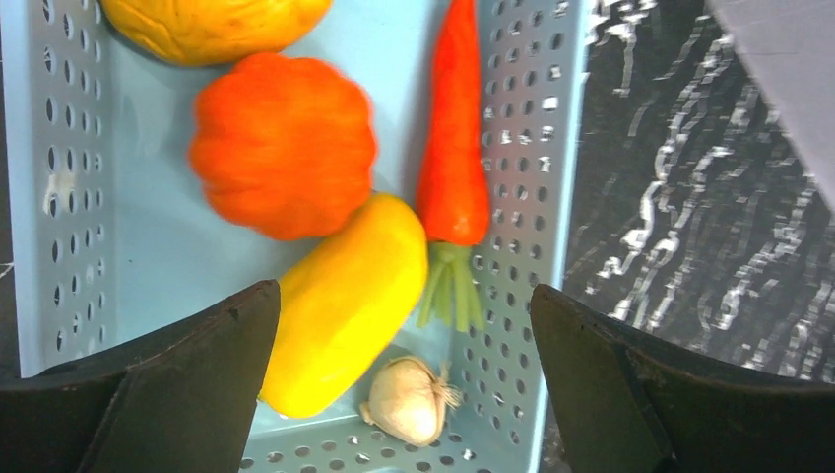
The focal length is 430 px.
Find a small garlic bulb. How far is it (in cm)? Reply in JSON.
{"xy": [409, 399], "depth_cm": 23.6}
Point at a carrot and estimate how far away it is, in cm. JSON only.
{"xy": [453, 138], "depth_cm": 23.2}
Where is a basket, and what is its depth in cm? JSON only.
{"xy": [148, 256], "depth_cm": 20.5}
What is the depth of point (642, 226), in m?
0.35
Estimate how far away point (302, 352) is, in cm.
19.3
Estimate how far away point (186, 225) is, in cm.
21.0
